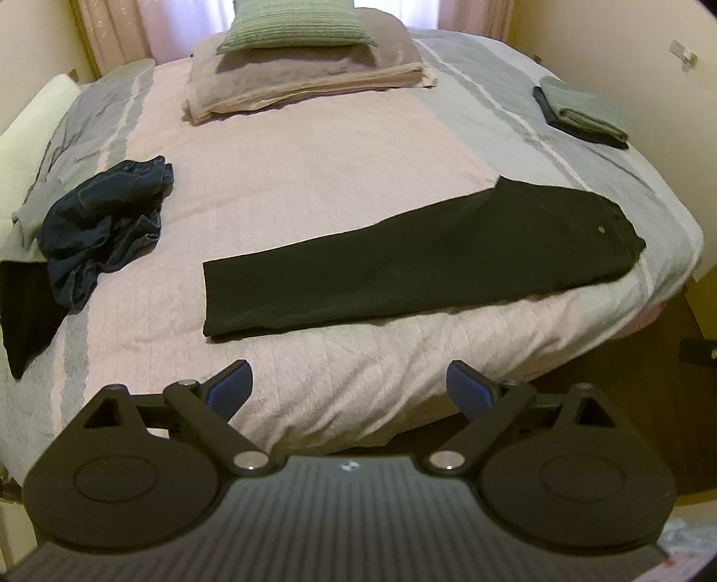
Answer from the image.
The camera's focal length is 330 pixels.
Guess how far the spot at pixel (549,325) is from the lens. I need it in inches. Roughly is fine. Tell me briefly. I'd estimate 18 in.
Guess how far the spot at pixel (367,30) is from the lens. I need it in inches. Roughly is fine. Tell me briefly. I'd estimate 29 in.
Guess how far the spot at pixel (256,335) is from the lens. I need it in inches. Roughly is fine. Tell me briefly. I'd estimate 17 in.
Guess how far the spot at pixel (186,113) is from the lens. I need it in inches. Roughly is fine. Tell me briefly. I'd estimate 30 in.
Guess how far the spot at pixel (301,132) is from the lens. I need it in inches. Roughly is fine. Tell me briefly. I'd estimate 28 in.
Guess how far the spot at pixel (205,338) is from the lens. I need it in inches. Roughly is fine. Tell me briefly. I'd estimate 18 in.
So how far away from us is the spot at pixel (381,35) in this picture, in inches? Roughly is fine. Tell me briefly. Looks like 30 in.
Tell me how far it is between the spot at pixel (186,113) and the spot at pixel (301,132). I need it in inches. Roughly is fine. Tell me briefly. Close to 16 in.
